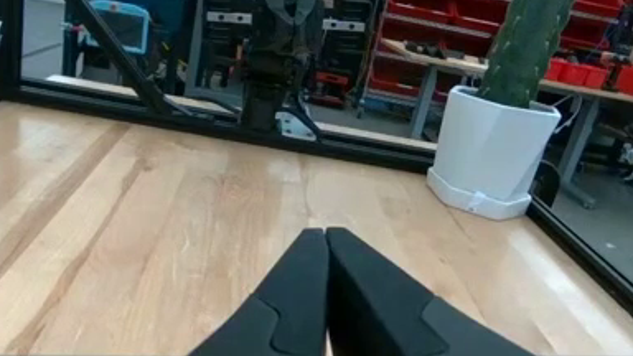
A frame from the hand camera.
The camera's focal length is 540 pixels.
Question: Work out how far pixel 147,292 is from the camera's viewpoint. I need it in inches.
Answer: 15.1in

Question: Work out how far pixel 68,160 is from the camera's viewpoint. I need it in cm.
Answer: 56.3cm

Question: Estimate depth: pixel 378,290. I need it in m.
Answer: 0.077m

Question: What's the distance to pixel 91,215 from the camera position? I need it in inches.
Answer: 18.4in

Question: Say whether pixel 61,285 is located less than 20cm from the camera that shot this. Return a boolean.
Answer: false

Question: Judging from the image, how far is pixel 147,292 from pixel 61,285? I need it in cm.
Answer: 6.0cm

